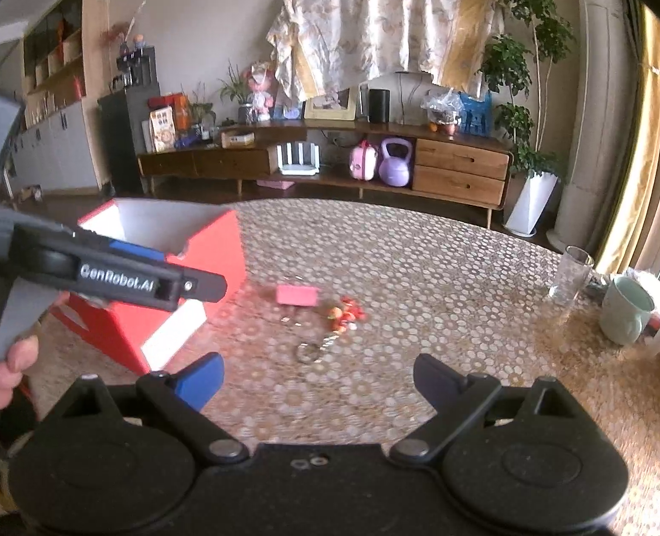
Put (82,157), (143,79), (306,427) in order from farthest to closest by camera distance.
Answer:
1. (82,157)
2. (143,79)
3. (306,427)

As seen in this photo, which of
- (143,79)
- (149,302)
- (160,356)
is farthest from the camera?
(143,79)

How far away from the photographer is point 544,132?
135.1 cm

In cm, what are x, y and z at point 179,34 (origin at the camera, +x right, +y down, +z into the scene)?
(-113.6, -183.4, 174.3)

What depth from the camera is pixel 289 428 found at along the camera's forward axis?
25.4 cm

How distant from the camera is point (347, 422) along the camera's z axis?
26.0 cm

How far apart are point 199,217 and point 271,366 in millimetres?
232

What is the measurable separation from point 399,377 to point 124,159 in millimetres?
2702

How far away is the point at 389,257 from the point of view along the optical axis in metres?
0.49

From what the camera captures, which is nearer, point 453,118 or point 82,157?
point 453,118

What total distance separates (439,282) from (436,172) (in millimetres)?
1296

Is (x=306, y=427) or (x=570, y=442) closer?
(x=570, y=442)

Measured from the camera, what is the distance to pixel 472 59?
1329 millimetres

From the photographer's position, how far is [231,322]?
14.50 inches

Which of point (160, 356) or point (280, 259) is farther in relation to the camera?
point (280, 259)

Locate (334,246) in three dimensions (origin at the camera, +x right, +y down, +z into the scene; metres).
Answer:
(0.007, -0.035, 0.516)

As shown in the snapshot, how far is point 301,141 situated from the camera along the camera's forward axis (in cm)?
184.0

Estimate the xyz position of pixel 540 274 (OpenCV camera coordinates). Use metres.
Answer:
(0.359, 0.007, 0.454)

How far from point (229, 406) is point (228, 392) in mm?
16

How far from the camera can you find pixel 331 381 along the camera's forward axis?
300 mm

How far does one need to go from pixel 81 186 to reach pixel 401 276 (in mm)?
3412

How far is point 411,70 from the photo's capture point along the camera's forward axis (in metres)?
1.48

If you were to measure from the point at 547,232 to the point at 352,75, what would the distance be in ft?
4.89
